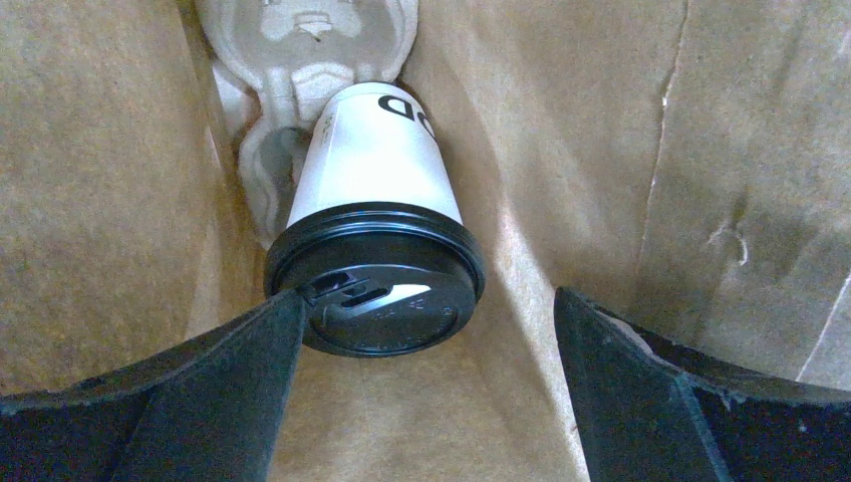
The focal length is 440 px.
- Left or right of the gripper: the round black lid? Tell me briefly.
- Easy: left.
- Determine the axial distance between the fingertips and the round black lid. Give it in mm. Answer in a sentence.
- The round black lid is 5 millimeters ahead.
